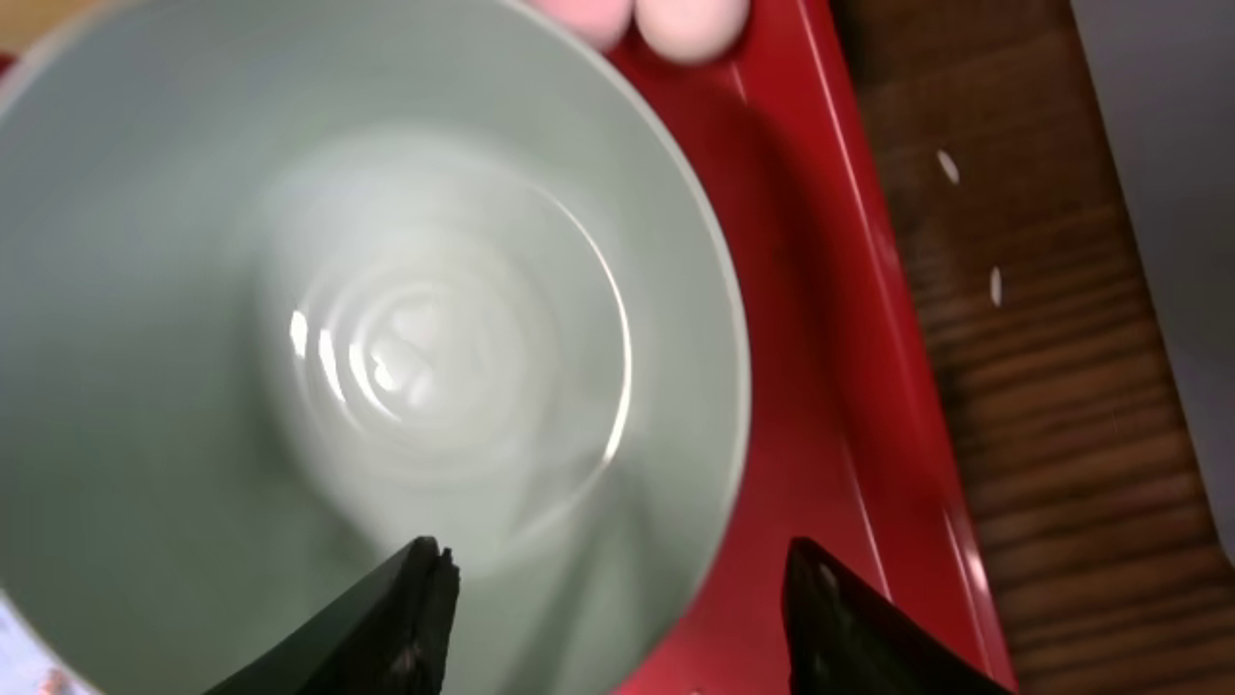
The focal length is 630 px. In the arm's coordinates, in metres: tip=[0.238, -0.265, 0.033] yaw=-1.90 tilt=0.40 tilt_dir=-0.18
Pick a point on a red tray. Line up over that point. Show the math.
Red tray: at (851, 483)
Where the gripper would land: (618, 532)
Offset right in the picture ≈ 0.049 m
Offset up in the picture ≈ 0.003 m
Picture right, in the arm's axes = (cos(yaw), sin(yaw)) = (cos(-1.90), sin(-1.90)) = (-0.323, -0.946)
Picture up, in the arm's axes = (-sin(yaw), cos(yaw)) = (0.946, -0.323)
Move = offset right * picture right + offset up * picture up = 0.049 * (-0.323, -0.946) + 0.003 * (0.946, -0.323) = (-0.013, -0.047) m
New position = tip + move = (0.238, -0.265) + (-0.013, -0.047) = (0.225, -0.312) m
Length of the move = sqrt((-0.013)^2 + (-0.047)^2) = 0.049 m
Lined up before the move (within 0.02 m)? 0.049 >= 0.02, so no
